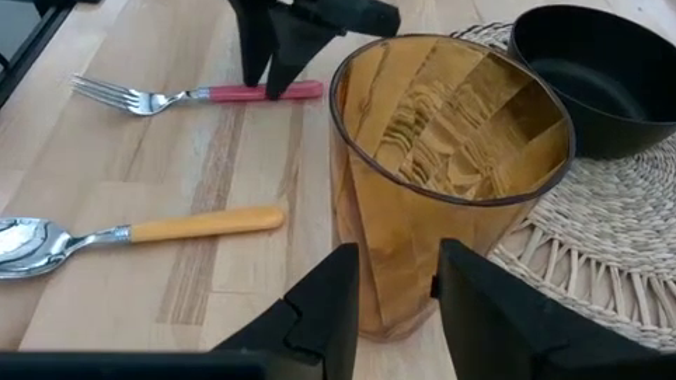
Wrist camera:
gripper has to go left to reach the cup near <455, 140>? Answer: No.
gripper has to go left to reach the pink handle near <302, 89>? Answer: Yes.
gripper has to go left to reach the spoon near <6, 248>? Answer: Yes.
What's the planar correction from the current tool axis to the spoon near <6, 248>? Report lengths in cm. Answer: 20.3 centimetres to the left, then 6.9 centimetres down.
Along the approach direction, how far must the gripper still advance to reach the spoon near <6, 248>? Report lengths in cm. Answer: Approximately 12.6 centimetres.
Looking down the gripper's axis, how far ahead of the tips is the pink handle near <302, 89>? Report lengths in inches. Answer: Approximately 11.7 inches.
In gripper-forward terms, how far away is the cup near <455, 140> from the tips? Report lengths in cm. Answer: Approximately 11.8 centimetres.
